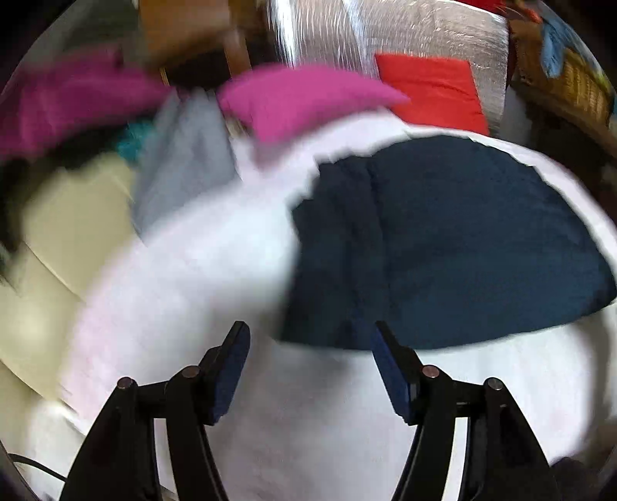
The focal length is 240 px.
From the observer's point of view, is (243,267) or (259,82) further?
(259,82)

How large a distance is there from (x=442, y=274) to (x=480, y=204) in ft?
0.390

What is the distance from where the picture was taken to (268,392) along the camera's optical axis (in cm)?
19.4

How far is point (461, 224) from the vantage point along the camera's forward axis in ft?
0.648

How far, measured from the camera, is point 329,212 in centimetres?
24.9

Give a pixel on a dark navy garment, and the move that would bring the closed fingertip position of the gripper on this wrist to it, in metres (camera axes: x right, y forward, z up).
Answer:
[455,239], offset (0.137, 0.058, 0.058)

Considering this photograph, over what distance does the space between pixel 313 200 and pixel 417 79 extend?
30.37 inches

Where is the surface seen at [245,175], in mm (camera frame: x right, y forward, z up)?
(-143, 499, 200)

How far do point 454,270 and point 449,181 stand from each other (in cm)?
13.4

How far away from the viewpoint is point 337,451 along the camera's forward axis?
0.153 m

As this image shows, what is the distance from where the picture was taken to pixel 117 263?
0.359 m

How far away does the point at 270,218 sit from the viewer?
35.3cm

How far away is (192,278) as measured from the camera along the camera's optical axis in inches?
12.05

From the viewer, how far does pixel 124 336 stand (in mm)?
259

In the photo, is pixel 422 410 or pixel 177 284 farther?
pixel 177 284

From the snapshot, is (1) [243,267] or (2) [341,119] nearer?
(1) [243,267]

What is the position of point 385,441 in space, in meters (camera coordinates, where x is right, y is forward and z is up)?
(0.065, 0.150, -0.148)

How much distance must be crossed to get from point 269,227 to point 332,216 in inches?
4.90
